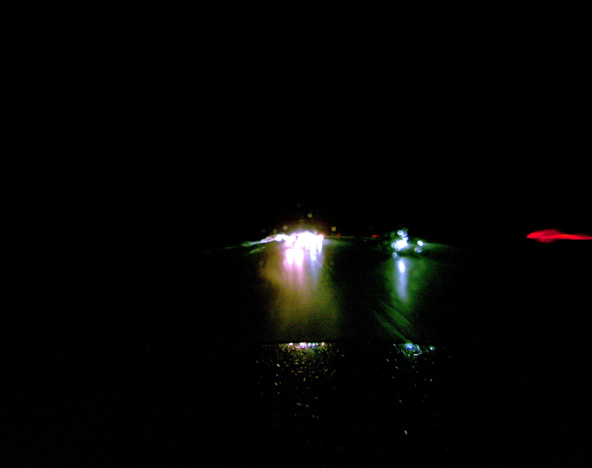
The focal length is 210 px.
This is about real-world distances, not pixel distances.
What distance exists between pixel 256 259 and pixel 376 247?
9.95 metres

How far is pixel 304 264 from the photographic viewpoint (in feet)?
37.4

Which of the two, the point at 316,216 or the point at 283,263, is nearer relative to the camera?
the point at 283,263

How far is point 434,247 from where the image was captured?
19407mm

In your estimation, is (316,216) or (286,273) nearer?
(286,273)

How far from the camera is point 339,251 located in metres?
19.2

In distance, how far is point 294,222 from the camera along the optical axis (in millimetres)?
76677

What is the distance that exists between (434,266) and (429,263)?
3.30ft

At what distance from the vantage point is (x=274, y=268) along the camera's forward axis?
35.2 feet

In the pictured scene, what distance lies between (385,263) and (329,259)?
3.44m

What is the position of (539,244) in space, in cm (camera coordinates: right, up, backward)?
(1414, -48, -1212)

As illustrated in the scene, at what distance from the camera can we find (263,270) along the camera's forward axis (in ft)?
33.1

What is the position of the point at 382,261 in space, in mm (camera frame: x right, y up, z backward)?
(4877, -1411, -11830)

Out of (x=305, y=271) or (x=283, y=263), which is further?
(x=283, y=263)

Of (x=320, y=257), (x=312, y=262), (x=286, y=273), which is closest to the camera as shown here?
(x=286, y=273)

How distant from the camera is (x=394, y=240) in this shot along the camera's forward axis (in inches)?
638

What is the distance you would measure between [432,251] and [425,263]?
694 cm

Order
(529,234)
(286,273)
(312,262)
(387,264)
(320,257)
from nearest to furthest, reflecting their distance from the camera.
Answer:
(286,273)
(387,264)
(312,262)
(320,257)
(529,234)

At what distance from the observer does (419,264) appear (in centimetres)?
1036

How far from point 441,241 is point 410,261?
1214 centimetres

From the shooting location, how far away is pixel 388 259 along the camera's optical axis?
1234cm

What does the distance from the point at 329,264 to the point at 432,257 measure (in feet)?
21.3

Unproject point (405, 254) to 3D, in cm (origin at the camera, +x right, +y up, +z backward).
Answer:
(769, -129, -1481)
